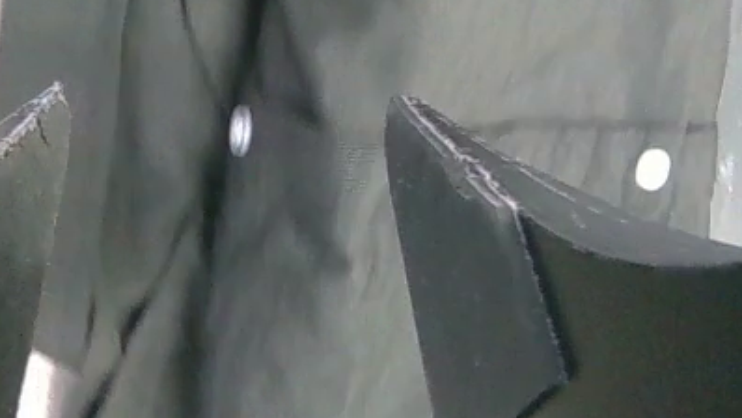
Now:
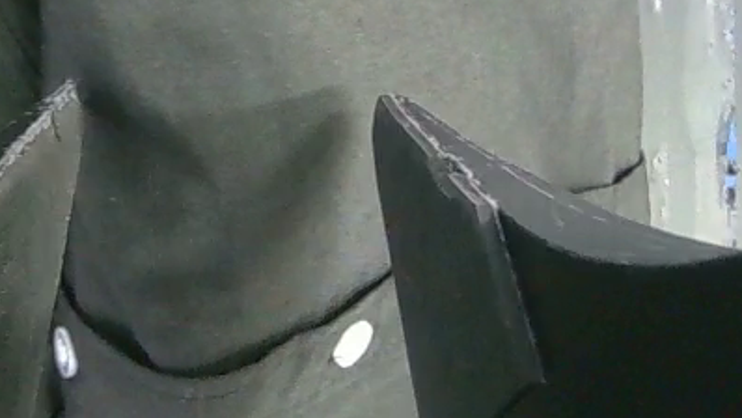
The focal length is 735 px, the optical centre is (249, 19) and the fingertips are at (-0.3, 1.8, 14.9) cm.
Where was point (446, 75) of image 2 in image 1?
out of view
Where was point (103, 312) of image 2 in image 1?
[291, 89]
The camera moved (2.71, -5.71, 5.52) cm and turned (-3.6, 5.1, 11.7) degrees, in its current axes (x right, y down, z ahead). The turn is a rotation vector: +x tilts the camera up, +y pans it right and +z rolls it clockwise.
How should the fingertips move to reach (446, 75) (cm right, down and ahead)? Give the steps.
Match in image 1: out of view, so can't triangulate
Depth by eye ≈ 18.2 cm
Right of the camera = (x - centre x) · depth / focal length = (446 - 249) · 18.2 / 735 = 4.9 cm
Down from the camera = (y - centre y) · depth / focal length = (75 - 19) · 18.2 / 735 = 1.4 cm
From the fingertips = (right, down, depth) - fingertips = (4.9, 1.4, 18.2) - (-0.3, 1.8, 14.9) = (5.2, -0.4, 3.3) cm
Between the fingers? no
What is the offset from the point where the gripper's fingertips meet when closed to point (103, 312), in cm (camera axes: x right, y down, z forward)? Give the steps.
Match in image 1: (291, 89)
Lens distortion: small
Without the rotation = (291, 89) rotated by (3.6, -5.1, -11.7) degrees = (234, 40)
Disparity in y = 40 - 312 = -272 px
Pixels from centre = 40 - 19 = 21 px
Depth = (focal length · move down - pixels from centre · move ahead) / disparity = (735 · (-5.71) - 21 · 5.52) / (-272) = (-4196.85 - 115.92) / (-272) = -4312.77 / (-272) = 15.9 cm
Right of the camera = (x - centre x) · depth / focal length = (103 - 249) · 15.9 / 735 = -3.2 cm
Down from the camera = (y - centre y) · depth / focal length = (312 - 19) · 15.9 / 735 = 6.3 cm
From the fingertips = (right, down, depth) - fingertips = (-3.2, 6.3, 15.9) - (-0.3, 1.8, 14.9) = (-2.9, 4.5, 1.0) cm
Between the fingers? no
